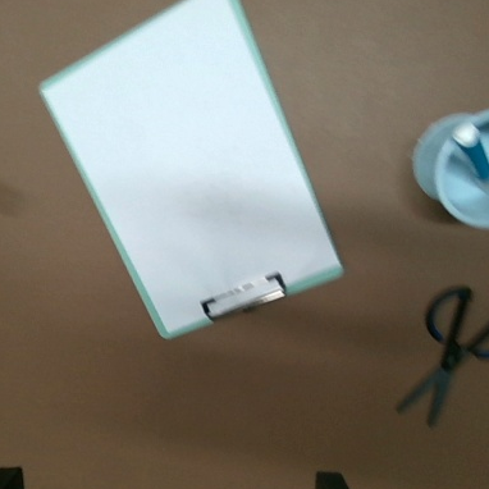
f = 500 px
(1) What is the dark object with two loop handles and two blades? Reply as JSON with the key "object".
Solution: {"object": "scissors"}
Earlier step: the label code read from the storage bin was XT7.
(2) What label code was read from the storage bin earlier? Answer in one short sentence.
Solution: The label code read from the storage bin was XT7.
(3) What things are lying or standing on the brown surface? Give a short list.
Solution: Clipboard with paper, scissors, light blue cup with a marker
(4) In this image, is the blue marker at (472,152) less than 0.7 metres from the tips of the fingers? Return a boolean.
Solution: true
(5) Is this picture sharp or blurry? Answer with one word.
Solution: Blurry
